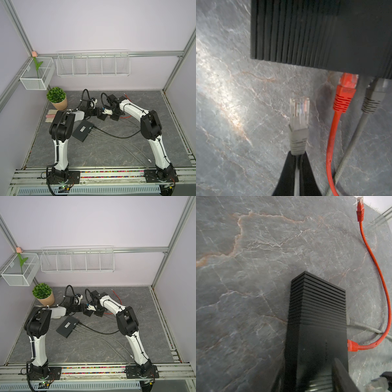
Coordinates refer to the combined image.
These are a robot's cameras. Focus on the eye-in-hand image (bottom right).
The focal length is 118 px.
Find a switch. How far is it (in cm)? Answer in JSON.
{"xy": [317, 305], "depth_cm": 11.9}
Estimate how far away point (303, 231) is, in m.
0.174
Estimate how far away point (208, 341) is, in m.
0.085
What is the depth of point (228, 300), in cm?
9.8
